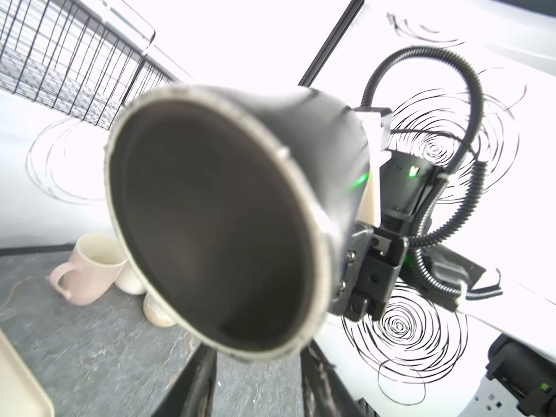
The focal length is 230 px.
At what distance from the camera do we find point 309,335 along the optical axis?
68 mm

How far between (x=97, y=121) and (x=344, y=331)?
0.818 m

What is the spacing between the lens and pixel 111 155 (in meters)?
0.072

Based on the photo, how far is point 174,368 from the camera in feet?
1.329

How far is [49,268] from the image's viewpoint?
1.291 feet

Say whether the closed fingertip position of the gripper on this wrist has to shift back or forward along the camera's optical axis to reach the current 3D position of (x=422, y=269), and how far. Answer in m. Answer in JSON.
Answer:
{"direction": "forward", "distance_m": 0.150}

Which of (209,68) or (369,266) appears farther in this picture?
(209,68)

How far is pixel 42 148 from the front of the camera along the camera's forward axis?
1.195 ft

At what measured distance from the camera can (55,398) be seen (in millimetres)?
271

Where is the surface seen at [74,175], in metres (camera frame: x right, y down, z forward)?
(-0.401, -0.060, 0.425)

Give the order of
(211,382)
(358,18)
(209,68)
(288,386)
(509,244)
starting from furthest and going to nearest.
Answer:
1. (358,18)
2. (509,244)
3. (288,386)
4. (209,68)
5. (211,382)

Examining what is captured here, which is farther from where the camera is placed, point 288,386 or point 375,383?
point 375,383

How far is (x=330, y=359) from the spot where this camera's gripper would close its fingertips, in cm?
78.7

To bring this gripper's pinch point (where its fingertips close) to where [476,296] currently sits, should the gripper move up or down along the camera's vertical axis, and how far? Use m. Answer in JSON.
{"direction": "down", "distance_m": 0.038}

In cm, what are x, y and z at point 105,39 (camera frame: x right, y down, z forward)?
(-25.4, -23.2, 32.4)

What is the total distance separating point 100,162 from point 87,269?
0.219m

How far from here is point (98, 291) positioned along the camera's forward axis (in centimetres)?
38.0

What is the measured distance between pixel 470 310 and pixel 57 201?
675mm

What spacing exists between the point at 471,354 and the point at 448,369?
0.225 ft

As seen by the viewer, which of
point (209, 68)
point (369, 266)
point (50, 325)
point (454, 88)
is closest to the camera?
point (369, 266)

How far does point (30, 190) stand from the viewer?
38.0 cm

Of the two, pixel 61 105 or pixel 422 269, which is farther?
pixel 61 105

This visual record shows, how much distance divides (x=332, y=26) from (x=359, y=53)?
122 mm

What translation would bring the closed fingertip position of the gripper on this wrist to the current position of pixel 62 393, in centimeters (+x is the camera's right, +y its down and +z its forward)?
(-27.5, 17.6, 18.6)

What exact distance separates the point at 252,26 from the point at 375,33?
455 mm

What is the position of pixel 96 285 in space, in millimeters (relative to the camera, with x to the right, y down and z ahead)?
(-307, 121, 366)

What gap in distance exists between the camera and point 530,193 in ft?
2.059
